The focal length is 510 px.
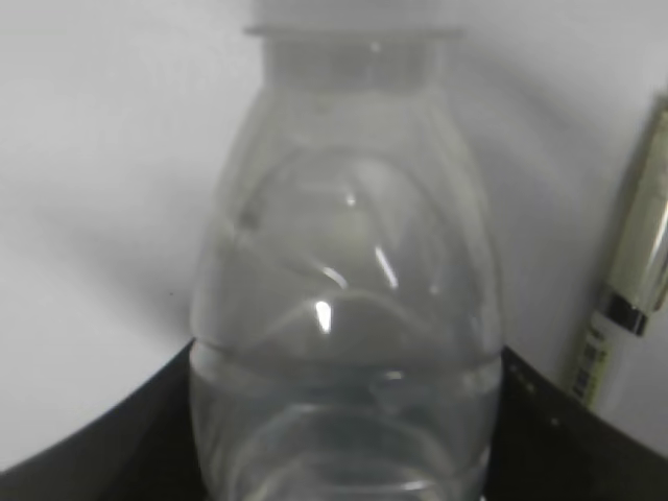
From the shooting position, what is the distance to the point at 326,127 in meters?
0.12

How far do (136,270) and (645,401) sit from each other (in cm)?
14.2

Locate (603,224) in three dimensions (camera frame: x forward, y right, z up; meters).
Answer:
(0.123, 0.064, 0.001)

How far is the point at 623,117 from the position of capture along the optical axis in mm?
113

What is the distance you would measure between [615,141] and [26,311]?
0.510ft

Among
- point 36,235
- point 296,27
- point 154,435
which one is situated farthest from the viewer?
point 36,235

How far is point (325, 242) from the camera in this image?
12.7 centimetres

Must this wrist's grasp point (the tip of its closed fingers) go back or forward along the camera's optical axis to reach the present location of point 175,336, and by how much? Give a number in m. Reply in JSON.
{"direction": "forward", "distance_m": 0.023}

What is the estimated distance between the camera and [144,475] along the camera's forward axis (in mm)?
72

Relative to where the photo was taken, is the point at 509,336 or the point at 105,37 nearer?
the point at 105,37

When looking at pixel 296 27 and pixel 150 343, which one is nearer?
pixel 296 27

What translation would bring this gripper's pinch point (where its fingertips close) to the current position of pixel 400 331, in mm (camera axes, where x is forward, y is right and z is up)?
(12, 14, 9)

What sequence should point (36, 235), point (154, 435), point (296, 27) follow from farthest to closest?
point (36, 235)
point (296, 27)
point (154, 435)

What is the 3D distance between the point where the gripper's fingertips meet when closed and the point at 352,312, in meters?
0.02

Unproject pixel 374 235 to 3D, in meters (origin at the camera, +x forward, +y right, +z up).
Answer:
(0.126, 0.010, -0.001)

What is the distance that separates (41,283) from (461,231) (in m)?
0.11

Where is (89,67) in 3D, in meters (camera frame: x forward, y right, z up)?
(0.116, -0.055, 0.037)

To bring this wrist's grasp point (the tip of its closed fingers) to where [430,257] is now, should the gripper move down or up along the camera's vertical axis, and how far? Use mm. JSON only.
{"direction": "up", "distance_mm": 29}

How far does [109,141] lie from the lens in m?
0.12

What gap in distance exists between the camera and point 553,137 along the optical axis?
116 millimetres

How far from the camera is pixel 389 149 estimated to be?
0.391ft

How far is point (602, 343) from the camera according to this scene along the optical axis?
12.9cm

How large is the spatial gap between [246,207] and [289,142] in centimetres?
2.0

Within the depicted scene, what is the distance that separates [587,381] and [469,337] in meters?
0.03

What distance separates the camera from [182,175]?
0.408 ft

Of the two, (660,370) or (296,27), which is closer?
(296,27)
